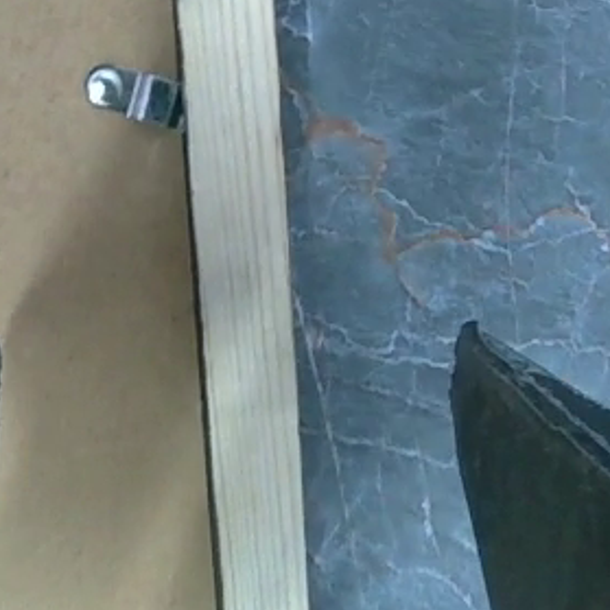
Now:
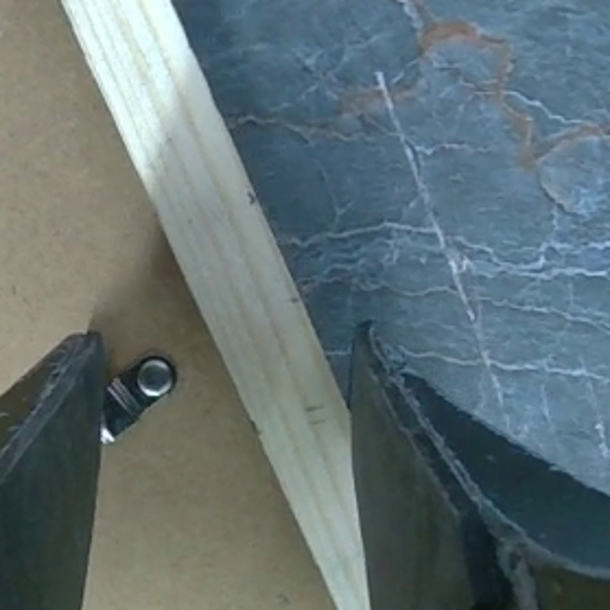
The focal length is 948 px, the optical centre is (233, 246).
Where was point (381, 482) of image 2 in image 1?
on the gripper
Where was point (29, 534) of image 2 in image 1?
on the gripper
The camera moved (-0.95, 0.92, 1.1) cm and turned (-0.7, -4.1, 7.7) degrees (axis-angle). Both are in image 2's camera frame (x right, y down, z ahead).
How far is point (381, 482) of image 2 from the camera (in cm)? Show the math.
In image 1: it moves with the camera, so can't triangulate
Depth ≈ 11.5 cm
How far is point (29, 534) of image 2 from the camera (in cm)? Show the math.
In image 1: it moves with the camera, so can't triangulate
Depth ≈ 9.5 cm
